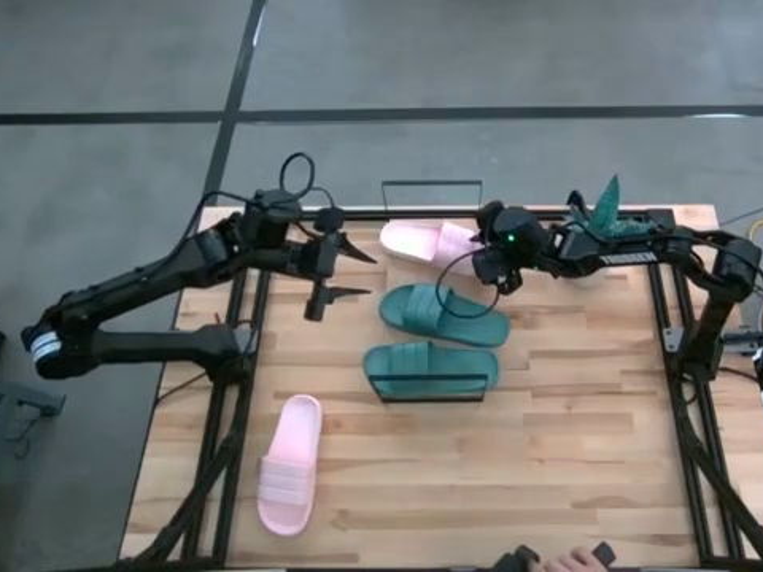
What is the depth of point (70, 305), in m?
0.665
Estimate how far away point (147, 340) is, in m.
0.815
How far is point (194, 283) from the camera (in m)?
0.719
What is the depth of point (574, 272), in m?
0.853
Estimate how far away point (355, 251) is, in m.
0.834
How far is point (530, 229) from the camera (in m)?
0.852
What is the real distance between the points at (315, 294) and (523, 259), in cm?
37.0
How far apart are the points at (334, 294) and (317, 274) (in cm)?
7.3
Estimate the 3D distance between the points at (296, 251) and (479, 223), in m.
0.349
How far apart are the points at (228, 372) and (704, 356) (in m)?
0.869
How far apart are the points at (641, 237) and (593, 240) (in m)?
0.084
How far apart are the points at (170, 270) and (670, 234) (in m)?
0.707
